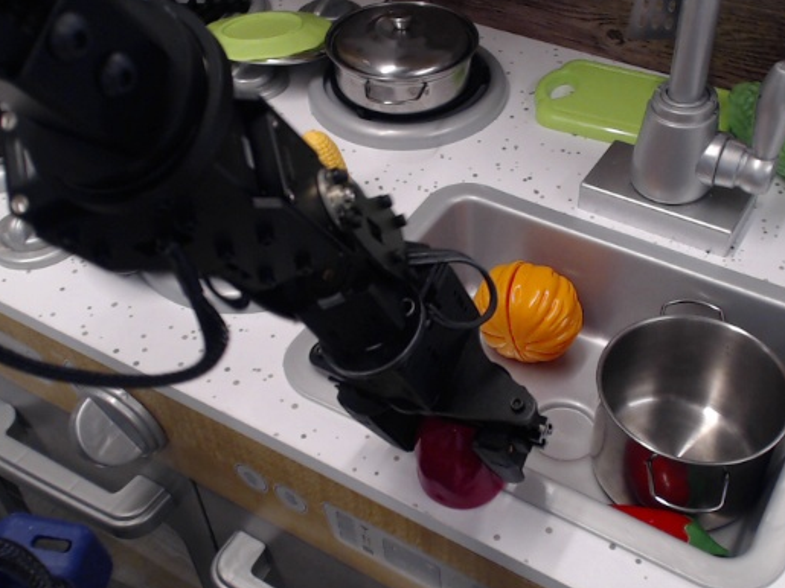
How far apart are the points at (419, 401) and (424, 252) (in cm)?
5.6
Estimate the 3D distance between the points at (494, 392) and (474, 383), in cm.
0.9
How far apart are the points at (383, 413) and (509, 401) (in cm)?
7.5
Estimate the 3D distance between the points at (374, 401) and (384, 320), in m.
0.088
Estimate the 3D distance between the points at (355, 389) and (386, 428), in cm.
2.6
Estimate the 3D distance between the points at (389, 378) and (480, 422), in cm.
4.6
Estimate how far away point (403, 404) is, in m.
0.356
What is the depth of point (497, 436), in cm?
35.2
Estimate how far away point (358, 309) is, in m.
0.300
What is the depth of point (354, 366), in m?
0.317
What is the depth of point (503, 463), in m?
0.364
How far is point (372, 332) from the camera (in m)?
0.313
